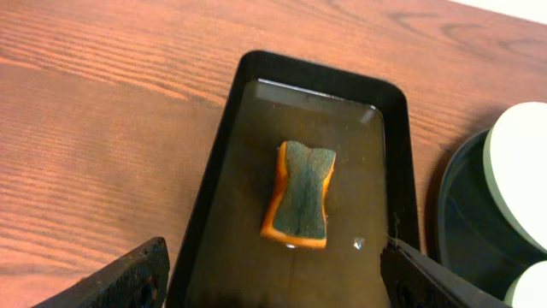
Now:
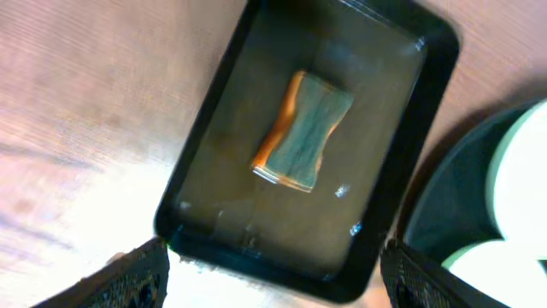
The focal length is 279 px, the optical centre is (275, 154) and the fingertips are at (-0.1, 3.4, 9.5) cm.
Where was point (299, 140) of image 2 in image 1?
[299, 197]
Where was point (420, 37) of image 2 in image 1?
[370, 105]
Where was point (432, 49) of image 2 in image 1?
[384, 108]
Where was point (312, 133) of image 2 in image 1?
[308, 188]
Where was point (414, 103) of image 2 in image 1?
[390, 149]
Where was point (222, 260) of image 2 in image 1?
out of view
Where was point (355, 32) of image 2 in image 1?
[319, 111]
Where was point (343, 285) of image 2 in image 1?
out of view
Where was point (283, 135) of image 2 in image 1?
[282, 196]
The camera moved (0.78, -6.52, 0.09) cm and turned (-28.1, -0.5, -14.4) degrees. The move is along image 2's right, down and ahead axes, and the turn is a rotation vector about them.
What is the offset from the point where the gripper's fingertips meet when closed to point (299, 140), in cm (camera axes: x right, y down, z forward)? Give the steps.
Same point in image 1: (299, 197)
Lens distortion: small
Without the rotation = (299, 197) rotated by (28.1, 0.5, 14.4) degrees = (309, 63)
Disparity in y = 63 − 140 = -77 px
Pixels from centre = 63 − 154 = -91 px
Depth = (focal length × move down − pixels from centre × move ahead) / disparity = (279 × (-6.52) − (-91) × 0.09) / (-77) = (-1819.08 − (-8.19)) / (-77) = -1810.89 / (-77) = 23.5 cm
Right of the camera = (x − centre x) × depth / focal length = (299 − 275) × 23.5 / 279 = 2.0 cm
Down from the camera = (y − centre y) × depth / focal length = (140 − 154) × 23.5 / 279 = -1.2 cm
Offset = (right, down, depth) − fingertips = (2.0, -1.2, 23.5) − (-0.1, 3.4, 9.5) = (2.1, -4.6, 14.0) cm
Between the fingers? no
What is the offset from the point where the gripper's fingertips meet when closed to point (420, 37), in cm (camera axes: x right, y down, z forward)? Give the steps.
Same point in image 1: (370, 105)
Lens distortion: small
Without the rotation = (370, 105) rotated by (28.1, 0.5, 14.4) degrees = (425, -28)
Disparity in y = -28 − 37 = -65 px
Pixels from centre = -28 − 154 = -182 px
Depth = (focal length × move down − pixels from centre × move ahead) / disparity = (279 × (-6.52) − (-182) × 0.09) / (-65) = (-1819.08 − (-16.38)) / (-65) = -1802.7 / (-65) = 27.7 cm
Right of the camera ≈ 14.5 cm
Down from the camera ≈ -11.8 cm
Offset = (right, down, depth) − fingertips = (14.5, -11.8, 27.7) − (-0.1, 3.4, 9.5) = (14.6, -15.2, 18.2) cm
Between the fingers? no
